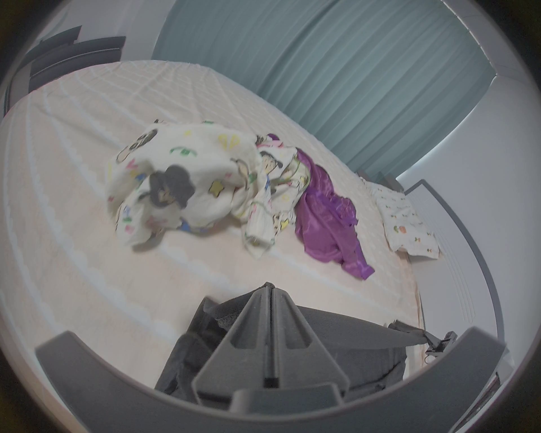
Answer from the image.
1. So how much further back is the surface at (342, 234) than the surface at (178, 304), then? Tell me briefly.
Something like 152 mm.
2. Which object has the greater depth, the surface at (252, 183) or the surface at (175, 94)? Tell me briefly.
The surface at (175, 94), it's more distant.
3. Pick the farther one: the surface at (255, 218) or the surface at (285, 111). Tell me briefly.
Looks like the surface at (285, 111).
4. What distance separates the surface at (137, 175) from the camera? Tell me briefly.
About 95 mm from the camera.
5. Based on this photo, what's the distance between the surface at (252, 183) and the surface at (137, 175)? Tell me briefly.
My estimate is 116 mm.
